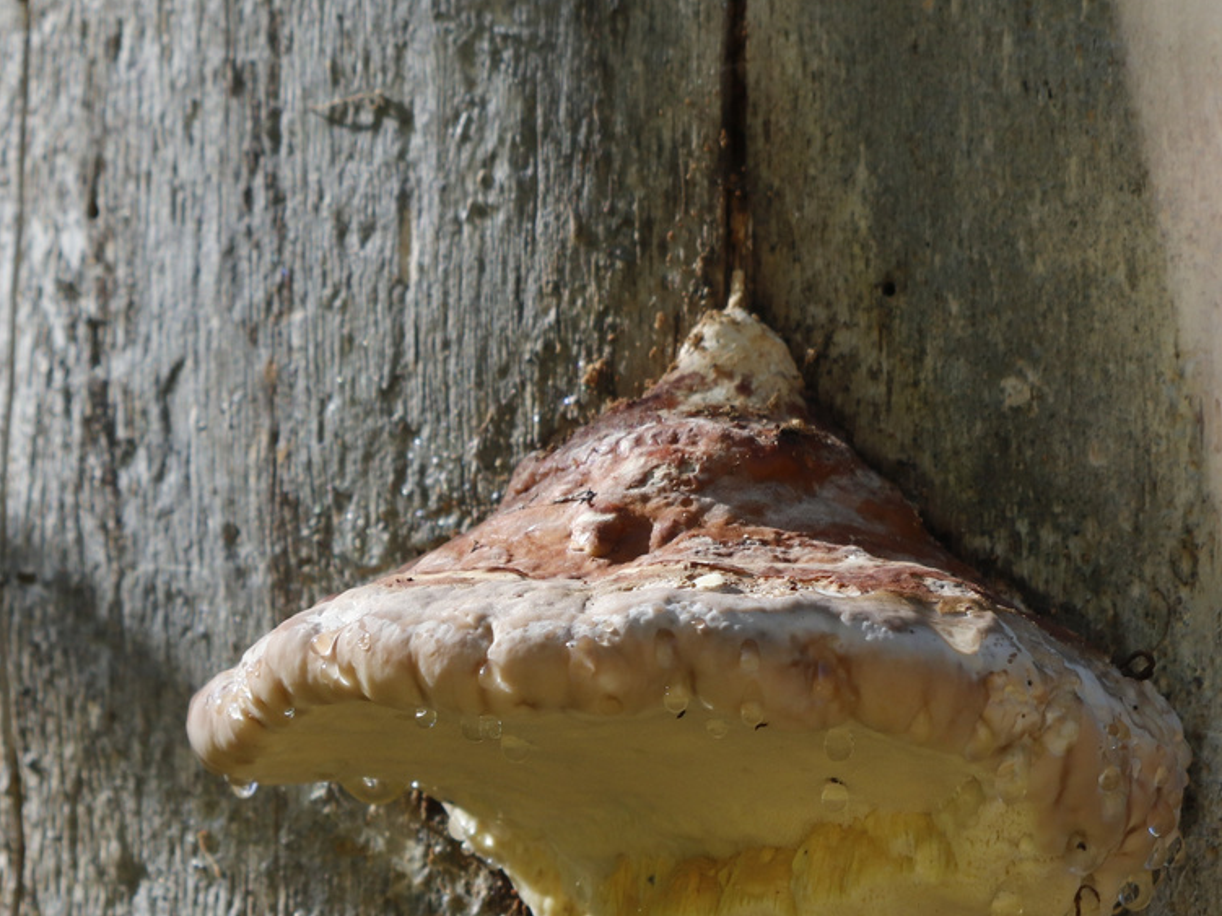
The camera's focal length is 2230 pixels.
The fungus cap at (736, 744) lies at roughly 9.2 inches from the camera.
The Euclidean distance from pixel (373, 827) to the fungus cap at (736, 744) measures 3.2 inches.
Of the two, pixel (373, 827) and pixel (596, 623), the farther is pixel (373, 827).
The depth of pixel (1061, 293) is 10.6 inches.
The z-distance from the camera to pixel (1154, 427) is 10.5 inches.
